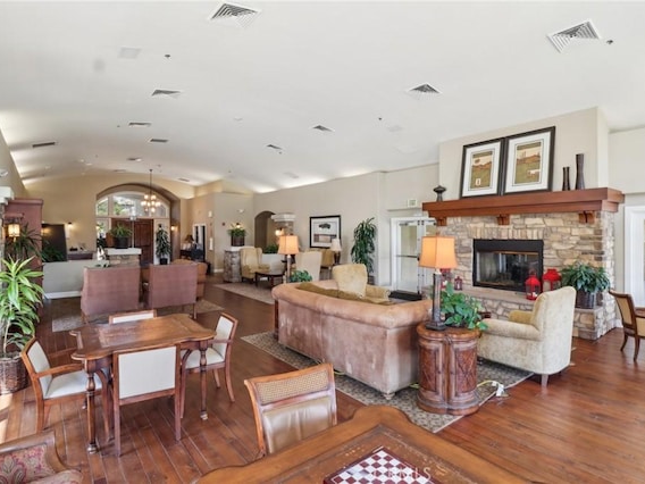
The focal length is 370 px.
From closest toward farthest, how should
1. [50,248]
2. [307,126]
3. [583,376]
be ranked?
[583,376] → [307,126] → [50,248]

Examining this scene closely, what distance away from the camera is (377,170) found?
9441mm

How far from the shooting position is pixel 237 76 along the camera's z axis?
213 inches

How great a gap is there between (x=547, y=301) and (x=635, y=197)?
3.77 meters

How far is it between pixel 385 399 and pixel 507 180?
15.0 ft

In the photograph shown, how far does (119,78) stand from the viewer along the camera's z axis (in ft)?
17.8

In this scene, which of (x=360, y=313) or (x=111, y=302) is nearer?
(x=360, y=313)

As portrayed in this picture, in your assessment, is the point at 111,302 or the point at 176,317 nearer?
the point at 176,317

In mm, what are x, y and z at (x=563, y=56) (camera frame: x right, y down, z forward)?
(2883, -2215, 4332)

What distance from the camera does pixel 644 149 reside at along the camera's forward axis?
5587 mm

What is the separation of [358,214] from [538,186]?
15.6 feet

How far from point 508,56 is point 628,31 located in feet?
3.79

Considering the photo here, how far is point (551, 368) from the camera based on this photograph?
12.2 ft

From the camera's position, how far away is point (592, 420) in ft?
9.97

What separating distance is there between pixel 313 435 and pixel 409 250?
806cm

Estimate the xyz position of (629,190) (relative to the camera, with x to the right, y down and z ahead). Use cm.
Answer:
(489, -82, 573)

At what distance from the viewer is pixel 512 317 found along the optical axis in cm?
442

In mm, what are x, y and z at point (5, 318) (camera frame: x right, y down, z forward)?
(-3183, 771, 3846)

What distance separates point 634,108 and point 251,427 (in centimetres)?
655

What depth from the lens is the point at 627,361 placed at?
14.3 feet

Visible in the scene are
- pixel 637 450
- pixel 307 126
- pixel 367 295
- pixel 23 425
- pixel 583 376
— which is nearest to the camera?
pixel 637 450

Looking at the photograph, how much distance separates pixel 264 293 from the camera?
970 cm
